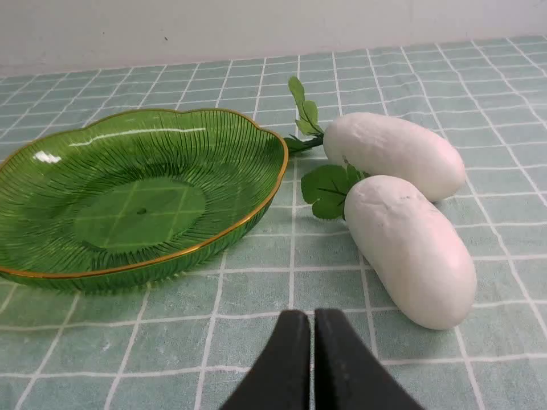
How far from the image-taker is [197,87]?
67.0 cm

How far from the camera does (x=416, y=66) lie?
2.130 feet

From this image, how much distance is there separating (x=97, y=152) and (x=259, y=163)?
0.16 metres

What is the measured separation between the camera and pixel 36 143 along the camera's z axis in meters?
0.47

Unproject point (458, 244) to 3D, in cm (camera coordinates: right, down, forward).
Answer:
(10.4, 2.2, 28.7)

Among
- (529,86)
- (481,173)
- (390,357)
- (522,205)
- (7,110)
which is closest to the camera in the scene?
(390,357)

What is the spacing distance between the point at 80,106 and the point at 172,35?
17.6 centimetres

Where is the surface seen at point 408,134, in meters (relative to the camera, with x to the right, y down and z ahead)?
(0.104, -0.055, 0.395)

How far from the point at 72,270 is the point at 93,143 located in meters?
0.16

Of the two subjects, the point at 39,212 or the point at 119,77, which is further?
the point at 119,77

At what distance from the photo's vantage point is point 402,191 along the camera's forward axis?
323 mm

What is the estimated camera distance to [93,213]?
1.445 feet

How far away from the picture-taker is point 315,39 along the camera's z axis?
0.73m

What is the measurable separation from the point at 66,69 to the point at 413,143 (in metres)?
0.59

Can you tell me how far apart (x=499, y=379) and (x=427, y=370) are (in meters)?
0.04

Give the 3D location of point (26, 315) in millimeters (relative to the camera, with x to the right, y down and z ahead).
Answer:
(-161, 72, 345)

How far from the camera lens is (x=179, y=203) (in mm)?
441

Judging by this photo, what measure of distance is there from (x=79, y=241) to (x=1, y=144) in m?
0.25

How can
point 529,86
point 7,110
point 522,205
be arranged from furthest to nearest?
point 7,110
point 529,86
point 522,205

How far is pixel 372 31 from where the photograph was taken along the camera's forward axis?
0.72 metres

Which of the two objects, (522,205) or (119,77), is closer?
(522,205)

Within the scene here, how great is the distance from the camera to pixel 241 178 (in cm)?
45.2

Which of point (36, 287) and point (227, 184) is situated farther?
point (227, 184)
